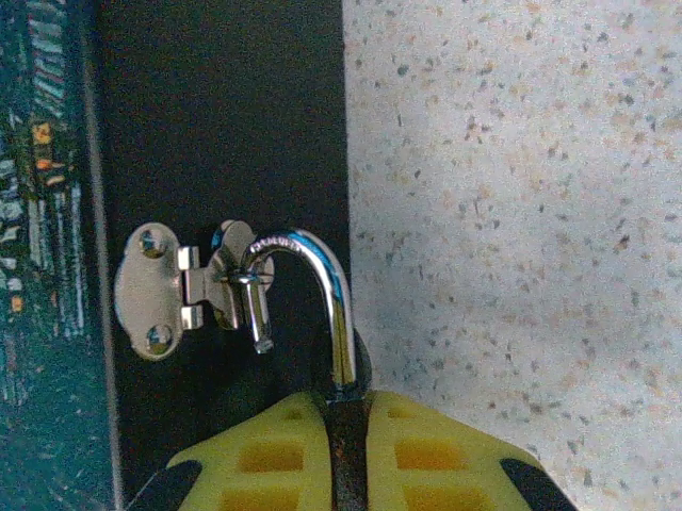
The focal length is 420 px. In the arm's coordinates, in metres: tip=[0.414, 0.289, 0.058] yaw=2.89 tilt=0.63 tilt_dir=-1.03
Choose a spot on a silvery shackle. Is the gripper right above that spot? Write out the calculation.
Silvery shackle: pixel (321, 257)
Going straight down, the gripper lands at: (412, 365)
Offset right in the picture ≈ 0.003 m
Offset up in the picture ≈ 0.036 m
Picture right, in the arm's axes = (cos(yaw), sin(yaw)) = (cos(2.89), sin(2.89)) = (-0.969, 0.249)
Picture up, in the arm's axes = (-sin(yaw), cos(yaw)) = (-0.249, -0.969)
Move = offset right × picture right + offset up × picture up = 0.003 × (-0.969, 0.249) + 0.036 × (-0.249, -0.969) = (-0.012, -0.034) m
Goal = tip + move = (0.414, 0.289) + (-0.012, -0.034) = (0.402, 0.255) m
Distance to move = √((-0.012)² + (-0.034)²) = 0.036 m
Lined up (within 0.02 m)? 0.036 ≥ 0.02, so no
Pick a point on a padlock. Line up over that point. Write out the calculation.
Padlock: pixel (343, 352)
Going straight down, the gripper lands at: (412, 365)
Offset right in the picture ≈ 0.006 m (measured parallel to the ground, though from here the point appears left of the landing spot)
Offset up in the picture ≈ 0.018 m
Picture right, in the arm's axes = (cos(yaw), sin(yaw)) = (cos(2.89), sin(2.89)) = (-0.969, 0.249)
Picture up, in the arm's axes = (-sin(yaw), cos(yaw)) = (-0.249, -0.969)
Move = offset right × picture right + offset up × picture up = 0.006 × (-0.969, 0.249) + 0.018 × (-0.249, -0.969) = (-0.010, -0.016) m
Goal = tip + move = (0.414, 0.289) + (-0.010, -0.016) = (0.404, 0.273) m
Distance to move = √((-0.010)² + (-0.016)²) = 0.019 m
Lined up before the move (within 0.02 m)? 0.019 < 0.02, so yes
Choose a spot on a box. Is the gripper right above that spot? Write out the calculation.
Box: pixel (214, 128)
Going straight down, the gripper lands at: (412, 365)
Offset right in the picture ≈ -0.019 m
Offset up in the picture ≈ 0.061 m
Picture right, in the arm's axes = (cos(yaw), sin(yaw)) = (cos(2.89), sin(2.89)) = (-0.969, 0.249)
Picture up, in the arm's axes = (-sin(yaw), cos(yaw)) = (-0.249, -0.969)
Move = offset right × picture right + offset up × picture up = -0.019 × (-0.969, 0.249) + 0.061 × (-0.249, -0.969) = (0.003, -0.064) m
Goal = tip + move = (0.414, 0.289) + (0.003, -0.064) = (0.417, 0.225) m
Distance to move = √(0.003² + (-0.064)²) = 0.064 m
Lined up (within 0.02 m)? 0.064 ≥ 0.02, so no
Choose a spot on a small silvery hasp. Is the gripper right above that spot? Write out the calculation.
Small silvery hasp: pixel (155, 289)
Going straight down, the gripper lands at: (412, 365)
Offset right in the picture ≈ -0.020 m
Offset up in the picture ≈ 0.030 m
Picture right, in the arm's axes = (cos(yaw), sin(yaw)) = (cos(2.89), sin(2.89)) = (-0.969, 0.249)
Picture up, in the arm's axes = (-sin(yaw), cos(yaw)) = (-0.249, -0.969)
Move = offset right × picture right + offset up × picture up = -0.020 × (-0.969, 0.249) + 0.030 × (-0.249, -0.969) = (0.012, -0.034) m
Goal = tip + move = (0.414, 0.289) + (0.012, -0.034) = (0.426, 0.255) m
Distance to move = √(0.012² + (-0.034)²) = 0.036 m
Lined up (within 0.02 m)? 0.036 ≥ 0.02, so no
